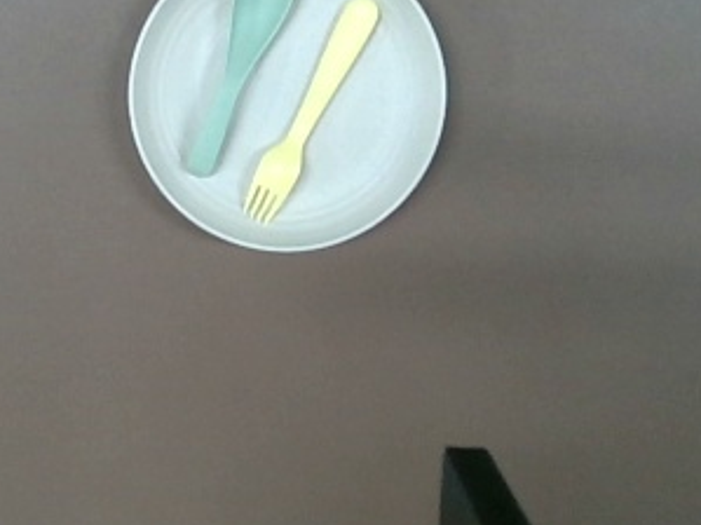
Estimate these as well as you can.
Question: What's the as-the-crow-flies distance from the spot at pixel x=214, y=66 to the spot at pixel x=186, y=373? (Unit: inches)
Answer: 8.3

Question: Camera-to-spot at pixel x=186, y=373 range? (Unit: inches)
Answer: 24.7

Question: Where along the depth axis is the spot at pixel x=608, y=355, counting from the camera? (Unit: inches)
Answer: 25.8

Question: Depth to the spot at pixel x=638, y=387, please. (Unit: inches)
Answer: 26.1

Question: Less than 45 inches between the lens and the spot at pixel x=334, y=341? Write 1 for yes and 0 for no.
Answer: 1

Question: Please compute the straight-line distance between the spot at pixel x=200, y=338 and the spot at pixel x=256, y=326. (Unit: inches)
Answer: 1.5

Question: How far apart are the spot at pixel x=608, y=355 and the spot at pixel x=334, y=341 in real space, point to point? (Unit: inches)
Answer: 7.4

